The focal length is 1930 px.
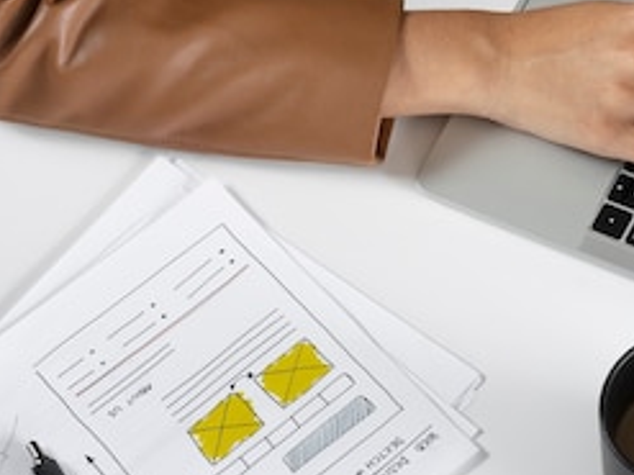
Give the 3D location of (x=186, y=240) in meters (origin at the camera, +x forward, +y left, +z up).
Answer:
(1.08, 0.07, 0.00)

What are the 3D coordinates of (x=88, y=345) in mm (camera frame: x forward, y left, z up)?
(1058, 122, -58)

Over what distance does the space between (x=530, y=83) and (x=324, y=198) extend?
0.13m

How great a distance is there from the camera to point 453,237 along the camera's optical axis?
106 cm

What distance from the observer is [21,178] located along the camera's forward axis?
1126 mm

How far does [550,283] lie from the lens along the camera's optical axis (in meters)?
1.04

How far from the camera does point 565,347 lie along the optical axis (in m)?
1.02

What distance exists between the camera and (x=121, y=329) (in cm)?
106

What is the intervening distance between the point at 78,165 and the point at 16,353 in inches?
4.9

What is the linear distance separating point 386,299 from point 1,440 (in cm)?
22

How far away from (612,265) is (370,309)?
0.13 metres

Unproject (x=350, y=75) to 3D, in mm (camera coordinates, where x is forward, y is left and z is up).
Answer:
(1087, -19, 91)

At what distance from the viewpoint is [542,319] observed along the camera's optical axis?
1.03 metres

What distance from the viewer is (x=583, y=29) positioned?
108 cm

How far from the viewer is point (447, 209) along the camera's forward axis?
3.52 ft

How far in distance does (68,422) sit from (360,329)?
16cm

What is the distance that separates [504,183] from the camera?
42.2 inches

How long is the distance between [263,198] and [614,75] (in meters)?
0.21
